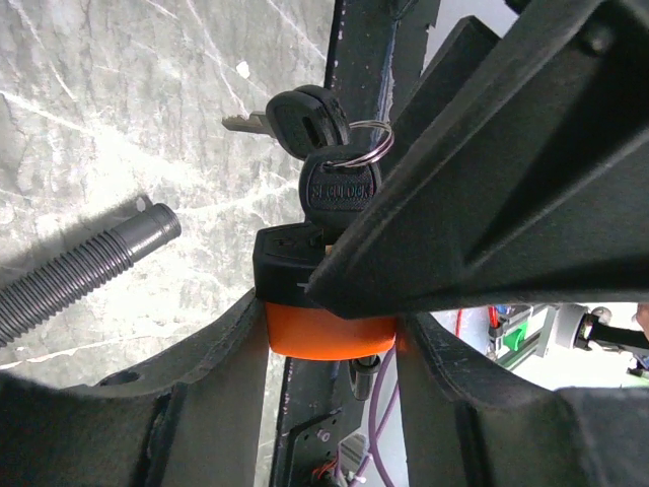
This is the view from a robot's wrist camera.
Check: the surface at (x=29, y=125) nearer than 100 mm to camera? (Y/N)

N

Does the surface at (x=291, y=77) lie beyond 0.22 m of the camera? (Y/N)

Y

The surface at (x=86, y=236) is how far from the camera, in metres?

The surface at (x=86, y=236) sits about 0.247 m away.

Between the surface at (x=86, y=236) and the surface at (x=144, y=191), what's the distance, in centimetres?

Roughly 4.0 cm in a straight line.

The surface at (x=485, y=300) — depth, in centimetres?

Estimated at 9.1 cm.

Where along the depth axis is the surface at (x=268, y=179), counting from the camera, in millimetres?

The depth is 324 mm.

